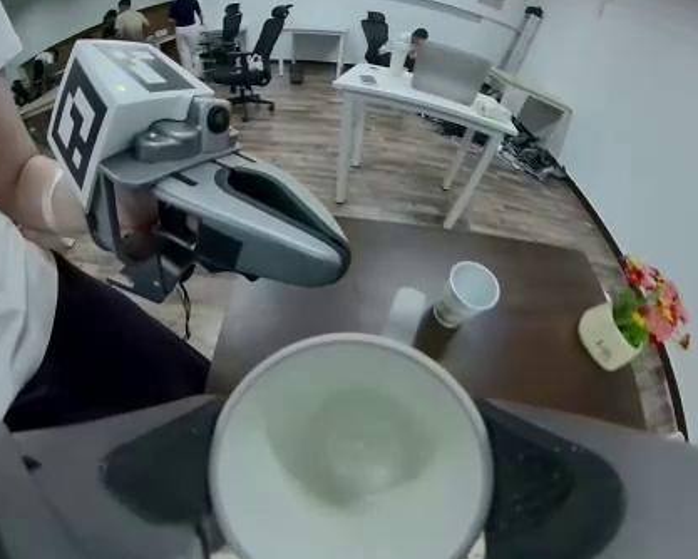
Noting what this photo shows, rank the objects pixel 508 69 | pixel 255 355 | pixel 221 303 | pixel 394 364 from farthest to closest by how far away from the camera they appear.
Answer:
1. pixel 508 69
2. pixel 221 303
3. pixel 255 355
4. pixel 394 364

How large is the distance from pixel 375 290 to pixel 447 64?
122.2 cm

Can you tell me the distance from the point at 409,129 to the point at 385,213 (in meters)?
1.458

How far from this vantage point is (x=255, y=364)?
320mm

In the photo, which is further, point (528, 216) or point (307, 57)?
point (307, 57)

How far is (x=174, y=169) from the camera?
4.21 inches

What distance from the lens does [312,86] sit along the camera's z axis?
9.454 feet

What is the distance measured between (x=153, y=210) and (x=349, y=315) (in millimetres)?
292

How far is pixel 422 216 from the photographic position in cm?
164.2

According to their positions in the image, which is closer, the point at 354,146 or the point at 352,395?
the point at 352,395

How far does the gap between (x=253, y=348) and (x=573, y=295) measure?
2.067 ft

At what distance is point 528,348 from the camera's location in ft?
1.204

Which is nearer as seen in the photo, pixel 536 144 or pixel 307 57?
pixel 536 144

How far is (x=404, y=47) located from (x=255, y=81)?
168.9 cm

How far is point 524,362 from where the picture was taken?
1.160 ft

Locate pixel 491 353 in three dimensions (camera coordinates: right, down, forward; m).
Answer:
(0.223, 0.118, 0.358)

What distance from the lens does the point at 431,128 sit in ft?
8.248

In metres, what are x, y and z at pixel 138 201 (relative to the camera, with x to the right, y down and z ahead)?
(-0.117, -0.043, 0.112)

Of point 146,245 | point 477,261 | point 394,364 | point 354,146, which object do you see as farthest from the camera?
point 354,146

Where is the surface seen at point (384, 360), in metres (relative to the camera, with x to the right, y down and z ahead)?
(0.011, 0.026, 0.078)

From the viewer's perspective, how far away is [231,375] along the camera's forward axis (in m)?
0.308

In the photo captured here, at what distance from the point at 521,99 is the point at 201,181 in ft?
15.490

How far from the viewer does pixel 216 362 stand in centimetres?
31.3
